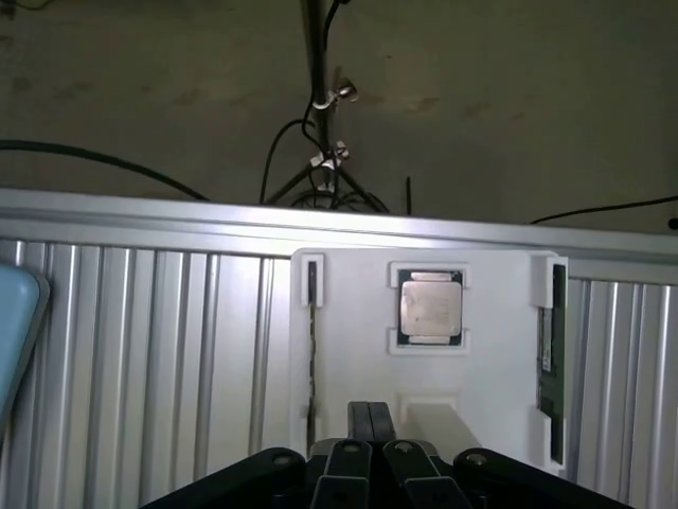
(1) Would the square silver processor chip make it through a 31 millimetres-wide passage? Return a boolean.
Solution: False
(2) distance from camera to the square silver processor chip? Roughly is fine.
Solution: About 288 millimetres.
